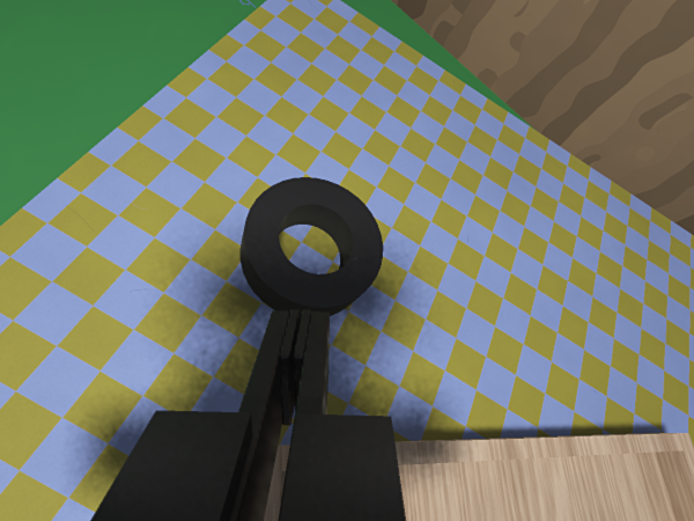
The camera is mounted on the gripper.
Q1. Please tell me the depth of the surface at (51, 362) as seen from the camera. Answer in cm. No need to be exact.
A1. I'd say 14 centimeters.

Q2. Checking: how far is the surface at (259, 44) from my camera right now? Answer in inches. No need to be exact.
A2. It's roughly 9 inches from the lens.

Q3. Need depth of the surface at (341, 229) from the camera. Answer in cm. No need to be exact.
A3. Approximately 18 centimeters.

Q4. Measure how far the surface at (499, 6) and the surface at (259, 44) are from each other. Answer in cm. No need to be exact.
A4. Best guess: 33 centimeters.

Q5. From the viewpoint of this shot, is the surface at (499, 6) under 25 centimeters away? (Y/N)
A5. N.

